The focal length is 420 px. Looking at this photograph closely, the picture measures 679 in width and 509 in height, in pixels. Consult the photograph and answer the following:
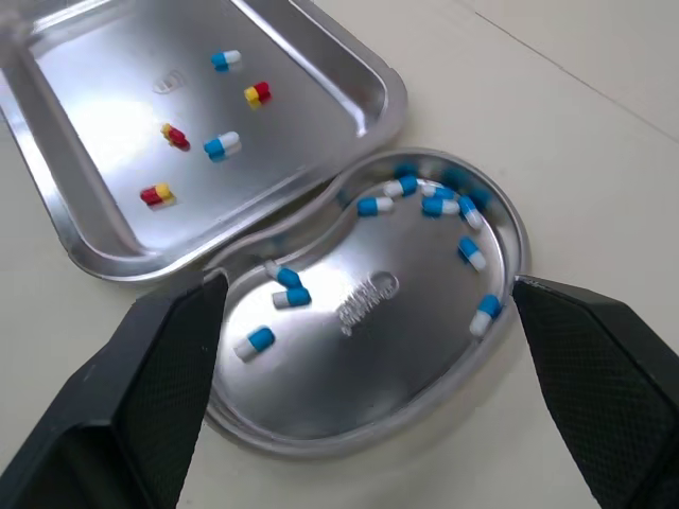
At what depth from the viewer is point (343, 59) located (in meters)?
0.281

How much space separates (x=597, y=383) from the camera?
71 mm

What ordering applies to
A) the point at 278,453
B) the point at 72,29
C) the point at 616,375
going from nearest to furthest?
the point at 616,375 → the point at 278,453 → the point at 72,29

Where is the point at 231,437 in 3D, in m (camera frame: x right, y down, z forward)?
(-0.046, 0.076, 0.174)

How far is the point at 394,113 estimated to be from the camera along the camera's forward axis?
0.244 metres

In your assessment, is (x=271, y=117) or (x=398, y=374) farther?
(x=271, y=117)

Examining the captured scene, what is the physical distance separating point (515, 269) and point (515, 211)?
0.100 ft

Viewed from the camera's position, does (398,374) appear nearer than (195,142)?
Yes

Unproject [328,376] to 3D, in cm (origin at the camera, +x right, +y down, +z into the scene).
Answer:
(-0.6, 5.6, 19.7)

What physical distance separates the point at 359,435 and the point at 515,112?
8.58 inches

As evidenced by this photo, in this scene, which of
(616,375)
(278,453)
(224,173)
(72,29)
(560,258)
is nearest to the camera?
(616,375)

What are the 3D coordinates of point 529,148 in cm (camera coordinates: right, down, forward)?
(11.6, -6.7, 25.1)

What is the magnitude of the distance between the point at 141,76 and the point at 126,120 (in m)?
0.044

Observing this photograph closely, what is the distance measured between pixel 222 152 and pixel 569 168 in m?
0.213

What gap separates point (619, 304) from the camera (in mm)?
76

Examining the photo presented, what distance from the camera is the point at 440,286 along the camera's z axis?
215 millimetres

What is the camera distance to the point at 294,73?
29.8 cm

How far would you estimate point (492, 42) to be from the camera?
0.295 meters

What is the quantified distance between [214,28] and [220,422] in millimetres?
299

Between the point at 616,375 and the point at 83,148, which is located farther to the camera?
the point at 83,148

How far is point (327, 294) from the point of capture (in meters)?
0.217

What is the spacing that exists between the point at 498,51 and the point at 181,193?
239mm

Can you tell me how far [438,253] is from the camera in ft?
0.737
